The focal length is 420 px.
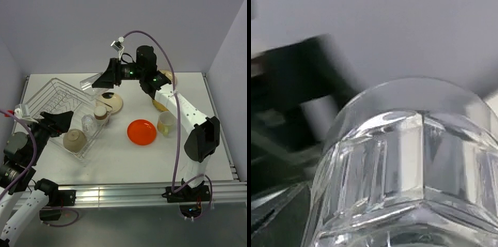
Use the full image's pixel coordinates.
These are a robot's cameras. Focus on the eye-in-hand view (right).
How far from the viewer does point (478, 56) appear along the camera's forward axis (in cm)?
72.7

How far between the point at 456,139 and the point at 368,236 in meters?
0.043

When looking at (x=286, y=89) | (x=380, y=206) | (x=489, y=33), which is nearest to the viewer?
(x=380, y=206)

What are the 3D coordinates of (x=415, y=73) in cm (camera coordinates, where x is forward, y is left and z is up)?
(76.5, -7.5, 9.1)

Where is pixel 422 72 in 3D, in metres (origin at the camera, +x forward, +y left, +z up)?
(0.761, -0.089, 0.092)

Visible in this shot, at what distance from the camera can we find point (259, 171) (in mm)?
293

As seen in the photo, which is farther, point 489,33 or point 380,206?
point 489,33

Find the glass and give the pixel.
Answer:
[418,209]

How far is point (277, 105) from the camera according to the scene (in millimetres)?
354

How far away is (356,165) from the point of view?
11.8 cm

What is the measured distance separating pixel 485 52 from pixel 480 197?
652mm

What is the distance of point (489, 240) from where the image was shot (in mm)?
93

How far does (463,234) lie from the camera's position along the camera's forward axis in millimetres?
93

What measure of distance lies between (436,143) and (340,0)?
1.928 ft

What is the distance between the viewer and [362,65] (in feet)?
2.495

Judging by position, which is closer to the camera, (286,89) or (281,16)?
(286,89)

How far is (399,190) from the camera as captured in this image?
0.101 m

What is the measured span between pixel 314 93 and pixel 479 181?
26.6cm
